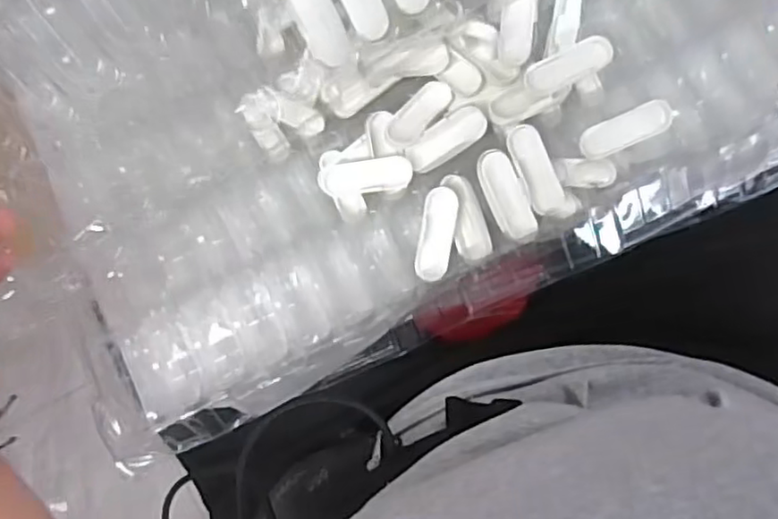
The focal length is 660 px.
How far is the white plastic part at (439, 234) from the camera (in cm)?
47.1
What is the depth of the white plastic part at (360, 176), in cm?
49.1
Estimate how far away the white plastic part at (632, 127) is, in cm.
47.3
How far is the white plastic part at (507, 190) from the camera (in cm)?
46.4
